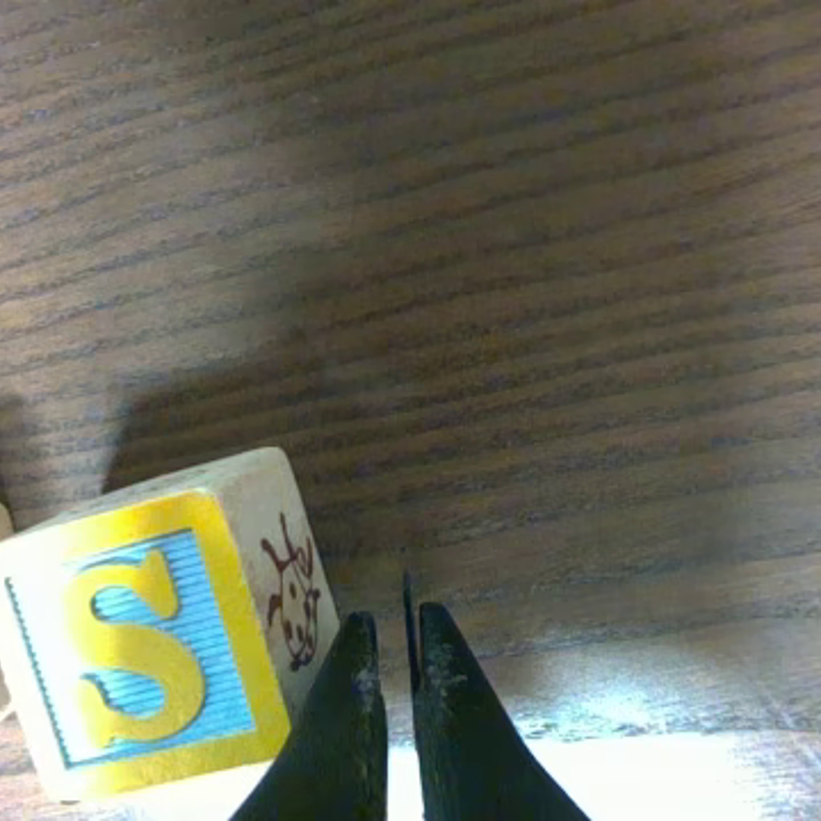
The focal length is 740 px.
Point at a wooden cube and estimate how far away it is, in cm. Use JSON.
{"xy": [156, 596], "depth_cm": 7.6}
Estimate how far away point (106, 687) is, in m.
0.078
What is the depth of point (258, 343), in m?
0.104
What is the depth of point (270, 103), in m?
0.101
